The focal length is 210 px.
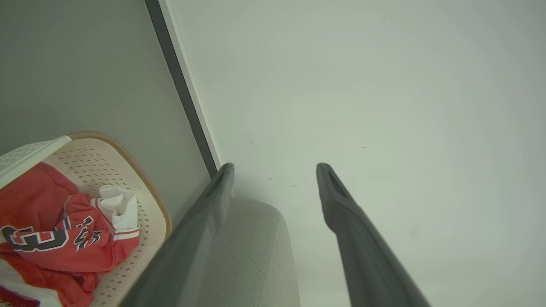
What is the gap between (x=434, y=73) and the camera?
51.6cm

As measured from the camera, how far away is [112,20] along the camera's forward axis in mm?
455

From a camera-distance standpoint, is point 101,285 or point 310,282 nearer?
point 101,285

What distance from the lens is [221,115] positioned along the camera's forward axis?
66.0 cm

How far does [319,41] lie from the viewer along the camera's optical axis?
0.518 metres

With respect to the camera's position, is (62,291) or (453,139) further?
(453,139)

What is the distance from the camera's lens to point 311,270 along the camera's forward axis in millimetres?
1065

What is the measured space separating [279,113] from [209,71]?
0.778ft

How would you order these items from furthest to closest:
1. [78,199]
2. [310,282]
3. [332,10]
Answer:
1. [310,282]
2. [332,10]
3. [78,199]

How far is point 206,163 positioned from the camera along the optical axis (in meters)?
0.793

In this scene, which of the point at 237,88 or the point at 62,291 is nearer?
the point at 62,291

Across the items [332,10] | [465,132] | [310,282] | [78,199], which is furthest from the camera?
[310,282]

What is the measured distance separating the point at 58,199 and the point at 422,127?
2.877ft

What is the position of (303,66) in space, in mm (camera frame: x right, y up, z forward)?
(78, 259, 554)

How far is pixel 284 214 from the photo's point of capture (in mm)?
866

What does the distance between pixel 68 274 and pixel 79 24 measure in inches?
18.96

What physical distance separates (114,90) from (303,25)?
48.5 centimetres

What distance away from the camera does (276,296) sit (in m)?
0.543

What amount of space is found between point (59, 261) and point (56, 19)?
43.1 cm

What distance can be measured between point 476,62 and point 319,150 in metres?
0.459

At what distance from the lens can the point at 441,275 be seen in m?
0.869

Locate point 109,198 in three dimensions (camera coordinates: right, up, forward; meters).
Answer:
(-0.322, -0.070, 0.388)

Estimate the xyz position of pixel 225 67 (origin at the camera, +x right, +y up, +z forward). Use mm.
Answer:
(-141, 271, 579)
